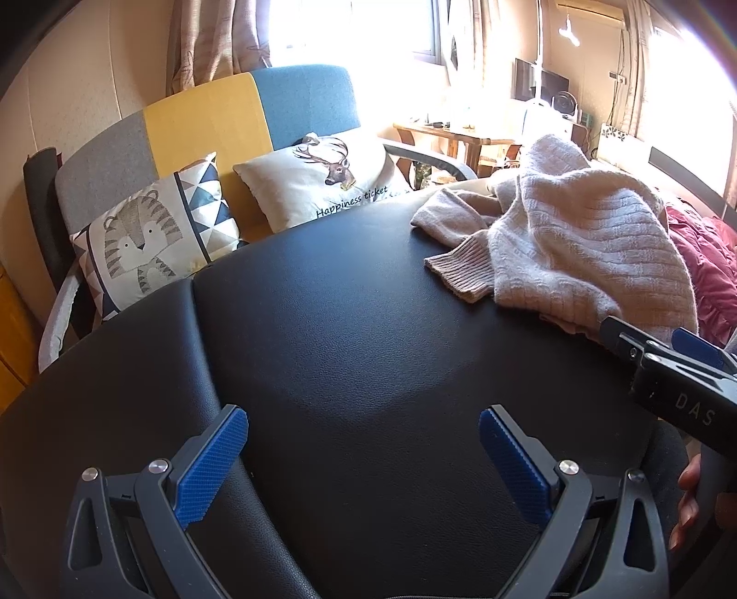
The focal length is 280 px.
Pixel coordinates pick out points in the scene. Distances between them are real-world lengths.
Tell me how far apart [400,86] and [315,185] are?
3.184 feet

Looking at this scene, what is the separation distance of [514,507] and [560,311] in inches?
8.24

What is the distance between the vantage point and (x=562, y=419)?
0.641 ft

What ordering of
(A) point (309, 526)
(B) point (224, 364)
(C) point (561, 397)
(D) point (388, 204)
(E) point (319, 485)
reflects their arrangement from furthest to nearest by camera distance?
(D) point (388, 204)
(B) point (224, 364)
(C) point (561, 397)
(E) point (319, 485)
(A) point (309, 526)

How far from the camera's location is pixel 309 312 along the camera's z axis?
30.3 cm

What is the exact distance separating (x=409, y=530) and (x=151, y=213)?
84.7 centimetres

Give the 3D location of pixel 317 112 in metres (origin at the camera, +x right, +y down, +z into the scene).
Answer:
(-0.167, -0.735, 0.806)

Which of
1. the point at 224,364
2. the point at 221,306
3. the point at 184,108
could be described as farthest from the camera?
the point at 184,108

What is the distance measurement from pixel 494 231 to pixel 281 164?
0.65 meters

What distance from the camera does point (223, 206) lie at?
0.69 metres

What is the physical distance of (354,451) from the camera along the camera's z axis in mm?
200

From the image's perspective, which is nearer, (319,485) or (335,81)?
(319,485)

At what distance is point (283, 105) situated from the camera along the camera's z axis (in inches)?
28.75

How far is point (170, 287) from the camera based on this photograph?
0.36 m

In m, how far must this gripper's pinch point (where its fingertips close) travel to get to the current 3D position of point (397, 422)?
0.10

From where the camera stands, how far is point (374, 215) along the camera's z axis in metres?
0.45

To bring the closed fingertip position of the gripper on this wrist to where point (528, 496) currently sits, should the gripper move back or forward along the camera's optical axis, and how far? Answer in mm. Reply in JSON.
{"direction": "back", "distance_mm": 66}

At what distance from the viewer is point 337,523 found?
160 millimetres

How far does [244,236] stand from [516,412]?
851mm

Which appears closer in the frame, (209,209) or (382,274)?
(382,274)

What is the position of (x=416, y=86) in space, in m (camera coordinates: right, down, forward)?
(0.293, -1.267, 1.145)

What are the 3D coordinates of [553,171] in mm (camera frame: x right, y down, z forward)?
(296, -226, 320)

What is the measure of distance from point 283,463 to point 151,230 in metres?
0.72

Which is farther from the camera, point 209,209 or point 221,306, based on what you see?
point 209,209

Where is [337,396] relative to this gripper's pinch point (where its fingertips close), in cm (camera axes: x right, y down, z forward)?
(-2.2, 3.4, 10.3)

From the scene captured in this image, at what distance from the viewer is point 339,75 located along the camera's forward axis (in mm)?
787

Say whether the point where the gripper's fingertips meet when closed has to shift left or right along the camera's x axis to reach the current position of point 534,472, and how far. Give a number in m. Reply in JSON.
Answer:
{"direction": "right", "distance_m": 0.053}
